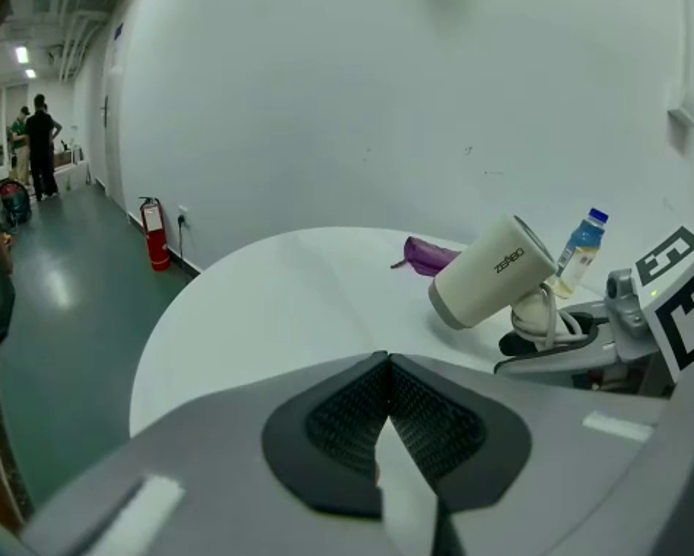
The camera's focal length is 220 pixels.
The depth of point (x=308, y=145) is 59.0 cm.
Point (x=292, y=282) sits 29.1 cm from the camera.
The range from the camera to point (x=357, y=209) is 61.7 cm.
